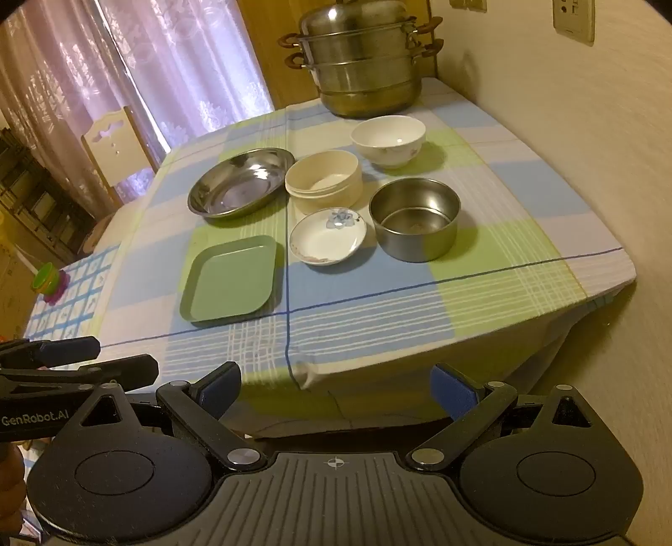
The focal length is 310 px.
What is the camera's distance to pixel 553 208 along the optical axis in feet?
1.226

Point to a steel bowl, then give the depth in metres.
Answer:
[413, 219], 0.415 metres

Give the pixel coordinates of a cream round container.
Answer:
(323, 181)

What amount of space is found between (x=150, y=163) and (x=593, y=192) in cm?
181.9

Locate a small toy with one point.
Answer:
[48, 281]

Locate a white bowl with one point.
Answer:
(388, 141)

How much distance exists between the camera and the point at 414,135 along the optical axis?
47.5 cm

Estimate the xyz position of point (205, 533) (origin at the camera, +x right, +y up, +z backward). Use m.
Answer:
(-0.020, -0.038, -0.035)

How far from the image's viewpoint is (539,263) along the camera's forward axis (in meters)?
0.329

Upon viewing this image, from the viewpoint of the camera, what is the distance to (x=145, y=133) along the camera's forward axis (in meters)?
1.441

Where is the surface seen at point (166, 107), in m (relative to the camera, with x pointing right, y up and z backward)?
(-0.990, 1.076, -1.417)

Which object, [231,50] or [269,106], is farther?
[269,106]

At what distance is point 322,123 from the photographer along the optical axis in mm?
688

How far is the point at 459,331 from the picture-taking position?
1.004 feet

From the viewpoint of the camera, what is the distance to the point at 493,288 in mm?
325

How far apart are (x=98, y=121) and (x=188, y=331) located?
160.5 centimetres

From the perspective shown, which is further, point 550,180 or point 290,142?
point 290,142

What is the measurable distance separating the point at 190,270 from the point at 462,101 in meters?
0.726

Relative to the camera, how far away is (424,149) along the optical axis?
525 millimetres

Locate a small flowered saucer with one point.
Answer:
[328, 236]

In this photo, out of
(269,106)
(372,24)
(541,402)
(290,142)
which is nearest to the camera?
(541,402)

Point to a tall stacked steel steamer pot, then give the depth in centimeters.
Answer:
(363, 58), 51.9 centimeters

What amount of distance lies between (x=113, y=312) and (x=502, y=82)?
0.877 metres
